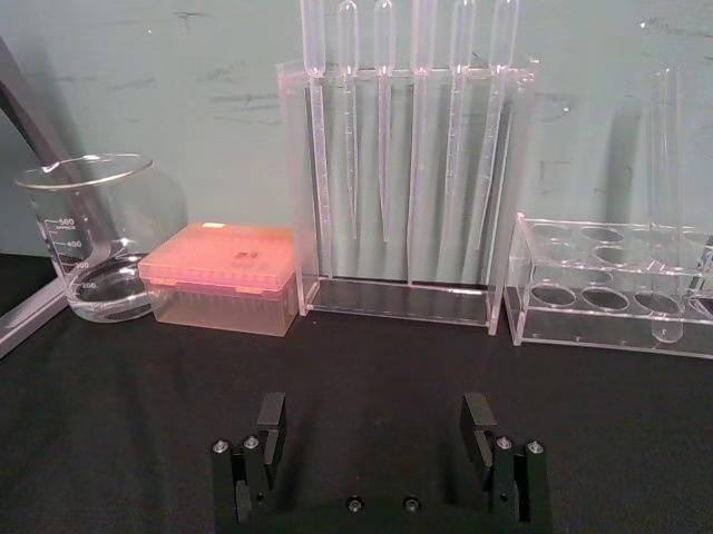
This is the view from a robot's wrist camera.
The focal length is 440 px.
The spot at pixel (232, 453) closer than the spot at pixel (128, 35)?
yes
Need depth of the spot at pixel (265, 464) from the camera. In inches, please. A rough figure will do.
5
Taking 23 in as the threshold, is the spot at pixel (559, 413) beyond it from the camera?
no
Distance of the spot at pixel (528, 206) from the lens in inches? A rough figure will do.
14
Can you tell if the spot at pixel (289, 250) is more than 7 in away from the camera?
yes
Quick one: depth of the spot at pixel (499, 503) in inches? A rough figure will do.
5
